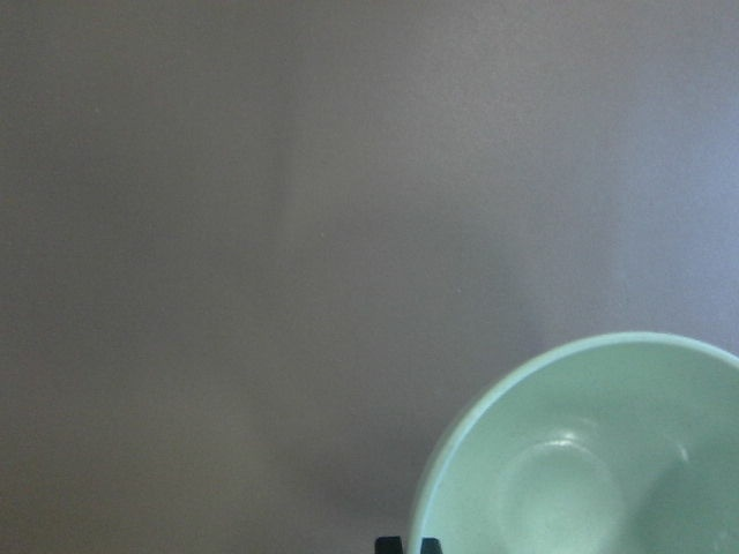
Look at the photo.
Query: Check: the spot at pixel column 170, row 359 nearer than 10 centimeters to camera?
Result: No.
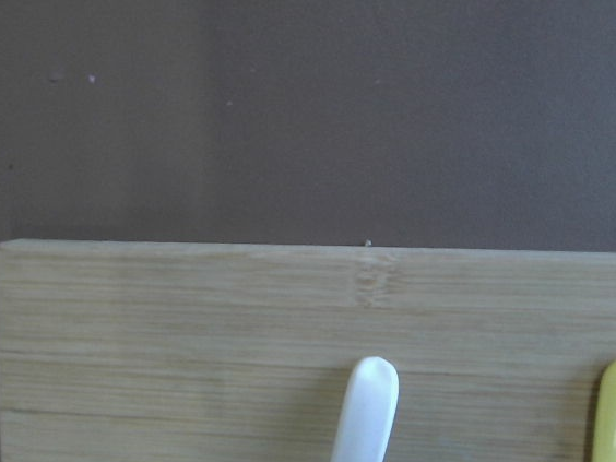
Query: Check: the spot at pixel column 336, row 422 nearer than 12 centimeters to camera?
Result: No.
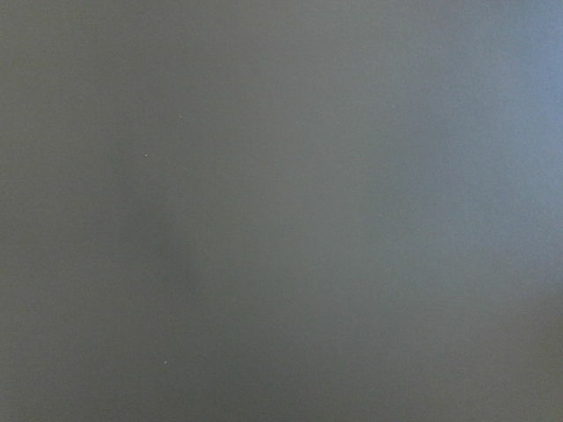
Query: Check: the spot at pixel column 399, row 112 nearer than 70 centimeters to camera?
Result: Yes.
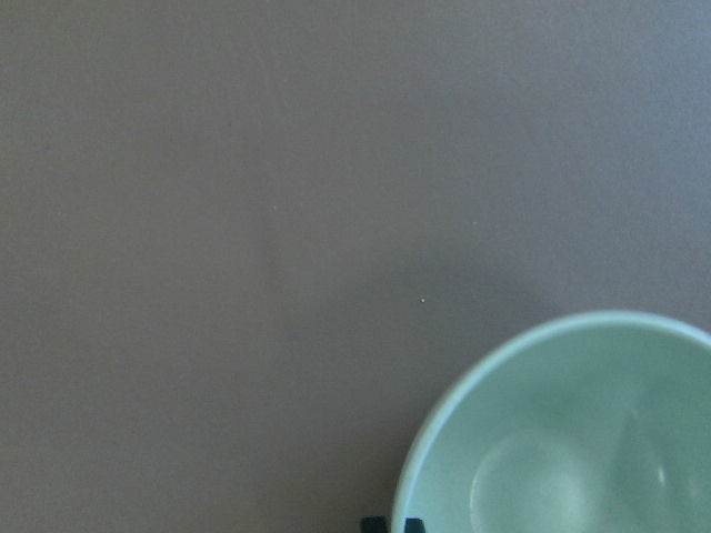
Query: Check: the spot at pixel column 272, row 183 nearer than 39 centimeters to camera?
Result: Yes.
